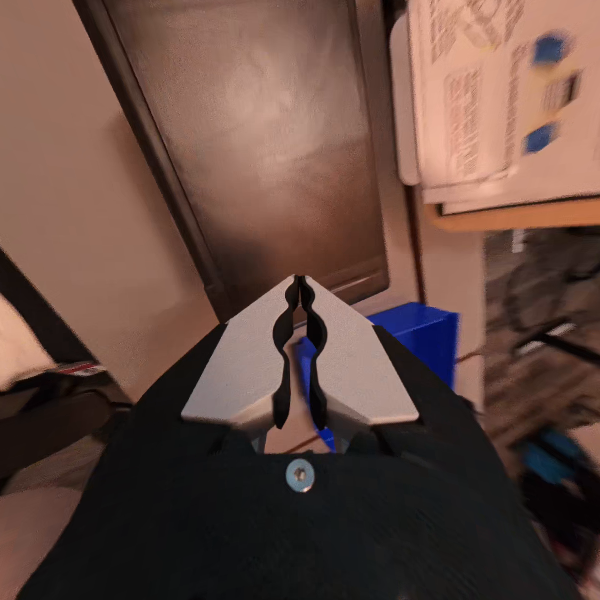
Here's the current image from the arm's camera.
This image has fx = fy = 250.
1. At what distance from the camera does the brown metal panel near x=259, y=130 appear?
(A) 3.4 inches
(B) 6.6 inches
B
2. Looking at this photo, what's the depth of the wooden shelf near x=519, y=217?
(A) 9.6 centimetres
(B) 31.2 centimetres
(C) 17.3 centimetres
B
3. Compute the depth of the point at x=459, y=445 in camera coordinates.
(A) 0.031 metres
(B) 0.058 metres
B
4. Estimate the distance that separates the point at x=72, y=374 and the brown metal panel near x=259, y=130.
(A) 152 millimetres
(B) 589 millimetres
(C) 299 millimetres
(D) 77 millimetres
B
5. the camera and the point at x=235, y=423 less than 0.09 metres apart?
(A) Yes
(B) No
A
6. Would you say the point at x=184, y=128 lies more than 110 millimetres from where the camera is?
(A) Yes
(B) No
A
